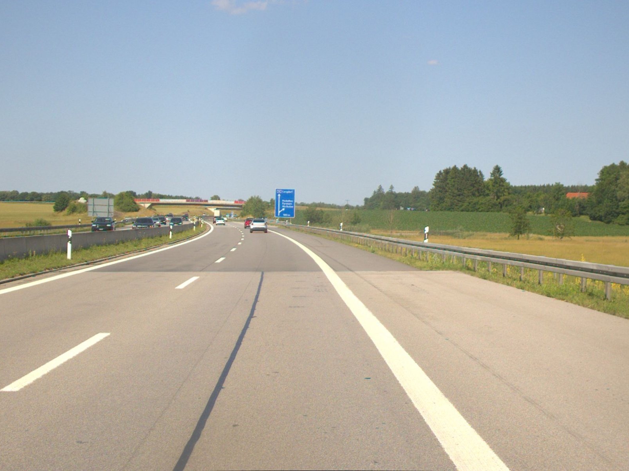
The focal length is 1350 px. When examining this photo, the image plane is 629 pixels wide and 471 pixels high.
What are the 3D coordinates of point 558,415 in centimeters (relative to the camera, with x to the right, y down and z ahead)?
(193, 141, 1066)

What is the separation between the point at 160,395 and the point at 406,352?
179 inches

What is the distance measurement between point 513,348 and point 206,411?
20.4 ft

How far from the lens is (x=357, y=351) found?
1572 centimetres

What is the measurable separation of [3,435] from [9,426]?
50 centimetres

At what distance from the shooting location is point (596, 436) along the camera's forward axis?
9.68m

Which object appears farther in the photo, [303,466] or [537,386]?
[537,386]

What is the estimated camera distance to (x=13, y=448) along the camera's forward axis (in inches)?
356

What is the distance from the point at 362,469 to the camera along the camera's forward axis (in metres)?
8.43

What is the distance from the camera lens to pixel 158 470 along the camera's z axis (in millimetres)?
8250

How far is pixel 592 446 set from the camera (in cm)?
921

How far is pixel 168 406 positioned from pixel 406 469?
320 cm

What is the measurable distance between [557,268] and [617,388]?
56.7 feet

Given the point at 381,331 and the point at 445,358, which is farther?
the point at 381,331

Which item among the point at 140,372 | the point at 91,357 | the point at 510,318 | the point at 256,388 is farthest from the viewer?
the point at 510,318

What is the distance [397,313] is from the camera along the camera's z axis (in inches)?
865

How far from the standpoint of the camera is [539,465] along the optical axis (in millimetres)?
8533

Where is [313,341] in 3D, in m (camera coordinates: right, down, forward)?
(-0.02, 1.34, 17.12)

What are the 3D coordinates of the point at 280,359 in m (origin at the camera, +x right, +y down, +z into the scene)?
(-0.37, 1.36, 14.84)

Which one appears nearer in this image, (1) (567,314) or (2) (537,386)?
(2) (537,386)

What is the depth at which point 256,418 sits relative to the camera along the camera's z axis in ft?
34.2

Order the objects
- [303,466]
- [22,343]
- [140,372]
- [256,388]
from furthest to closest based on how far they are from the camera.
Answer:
1. [22,343]
2. [140,372]
3. [256,388]
4. [303,466]

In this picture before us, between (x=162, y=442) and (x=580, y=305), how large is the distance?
52.3 ft
